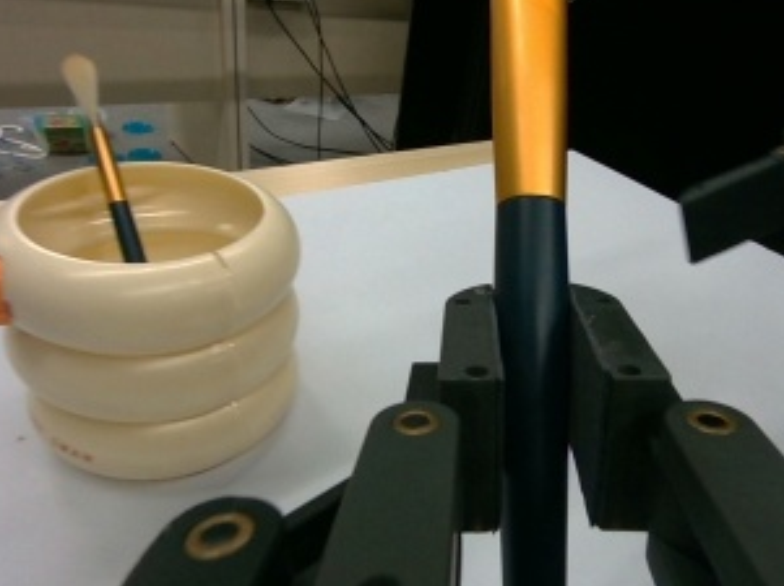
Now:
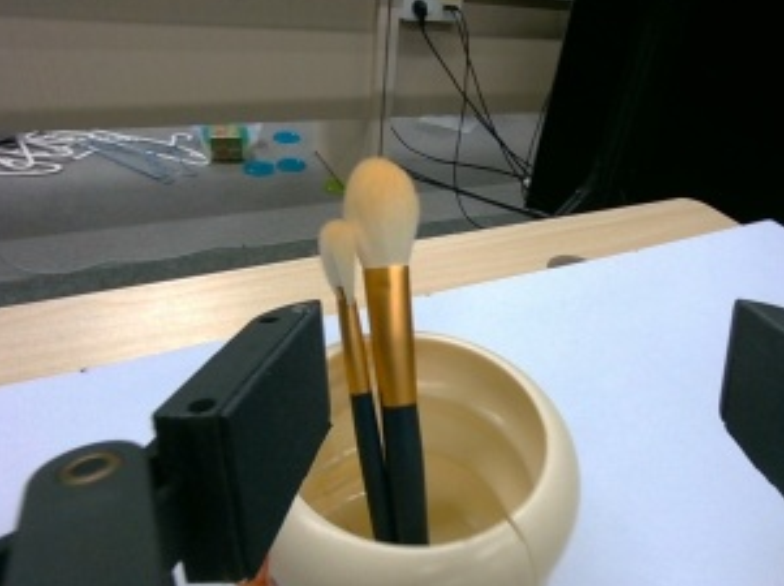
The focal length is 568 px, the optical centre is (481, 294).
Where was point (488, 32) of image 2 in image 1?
[339, 13]
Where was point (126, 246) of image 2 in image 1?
out of view
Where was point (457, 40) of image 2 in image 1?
[308, 20]
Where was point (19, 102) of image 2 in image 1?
out of view
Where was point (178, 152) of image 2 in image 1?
[6, 144]
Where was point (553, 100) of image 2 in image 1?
[406, 76]
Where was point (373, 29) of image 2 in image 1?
[218, 7]
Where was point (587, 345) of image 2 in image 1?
[386, 236]
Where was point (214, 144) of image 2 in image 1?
[51, 135]
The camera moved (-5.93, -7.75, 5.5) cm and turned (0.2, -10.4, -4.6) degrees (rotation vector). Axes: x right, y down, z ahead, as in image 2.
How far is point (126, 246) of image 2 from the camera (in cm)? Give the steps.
Match in image 1: out of view, so can't triangulate
Depth by eye: about 148.9 cm
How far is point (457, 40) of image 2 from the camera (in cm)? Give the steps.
Match in image 1: (308, 20)
Lens distortion: small
Corrected for the turn = (308, 20) rotated by (-0.2, 10.4, 4.6) degrees = (437, 23)
Disparity in x = 437 - 457 = -20 px
Pixels from centre = 437 - 481 = -44 px
Depth = (focal length * move right - pixels from centre * move ahead) / disparity = (568 * (-5.93) - (-44) * 5.5) / (-20) = (-3368.24 - (-242)) / (-20) = -3126.24 / (-20) = 156.3 cm
